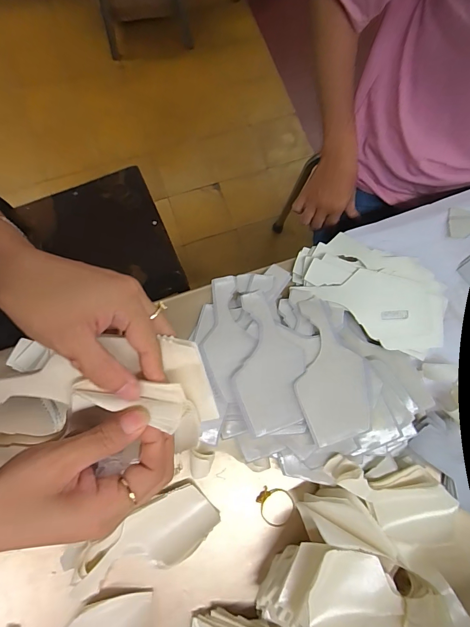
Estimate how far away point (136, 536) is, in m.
0.43
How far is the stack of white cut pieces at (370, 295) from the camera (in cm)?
49.8
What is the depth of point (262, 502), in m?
0.45
